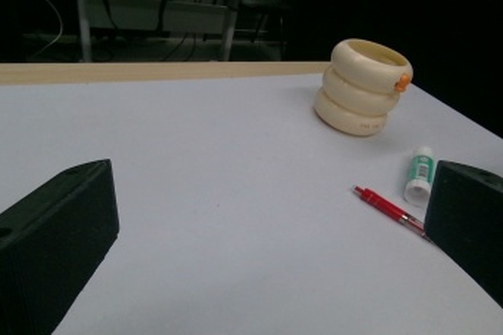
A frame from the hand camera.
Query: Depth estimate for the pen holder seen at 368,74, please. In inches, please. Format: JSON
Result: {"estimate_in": 14.6}
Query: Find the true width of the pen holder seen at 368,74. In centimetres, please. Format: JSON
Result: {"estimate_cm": 9.7}
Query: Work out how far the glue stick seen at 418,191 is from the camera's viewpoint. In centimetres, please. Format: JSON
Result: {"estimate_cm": 33.1}
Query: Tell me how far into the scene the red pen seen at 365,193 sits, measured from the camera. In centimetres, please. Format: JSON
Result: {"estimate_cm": 32.6}
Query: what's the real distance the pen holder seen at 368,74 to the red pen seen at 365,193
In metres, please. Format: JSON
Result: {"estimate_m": 0.144}
